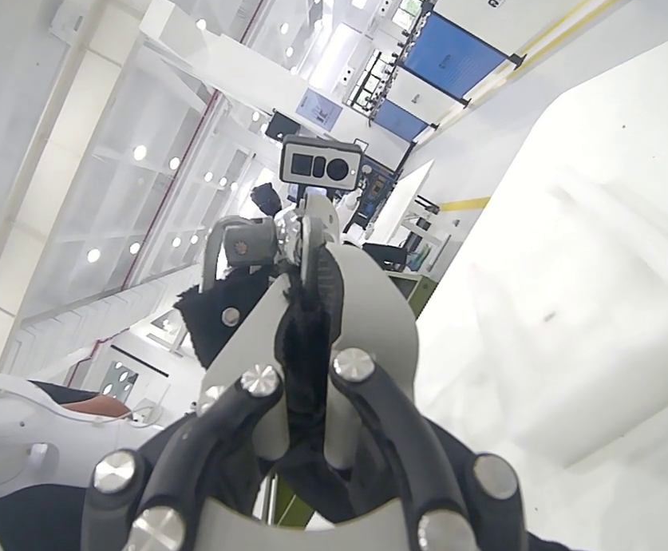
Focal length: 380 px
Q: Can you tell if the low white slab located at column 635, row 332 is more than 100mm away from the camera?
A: yes
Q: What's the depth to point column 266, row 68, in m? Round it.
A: Maybe 4.66m.
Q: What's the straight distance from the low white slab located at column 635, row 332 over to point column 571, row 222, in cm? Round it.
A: Somewhere around 20cm.
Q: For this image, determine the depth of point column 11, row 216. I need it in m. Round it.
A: Around 3.67m.
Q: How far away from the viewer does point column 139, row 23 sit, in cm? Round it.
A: Maybe 372cm.
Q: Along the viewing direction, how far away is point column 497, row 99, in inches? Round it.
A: The depth is 147in.
